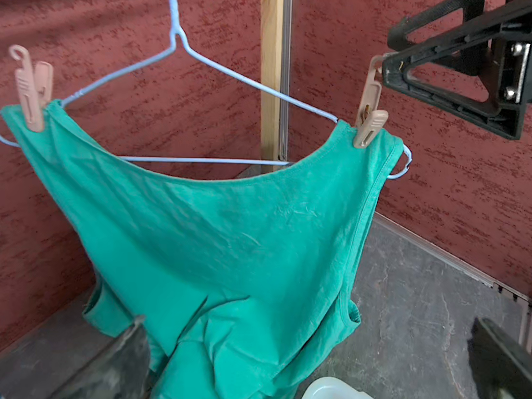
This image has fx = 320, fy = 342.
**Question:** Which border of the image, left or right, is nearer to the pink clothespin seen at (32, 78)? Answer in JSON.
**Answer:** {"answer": "left"}

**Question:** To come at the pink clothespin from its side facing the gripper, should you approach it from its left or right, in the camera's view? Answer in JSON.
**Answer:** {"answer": "right"}

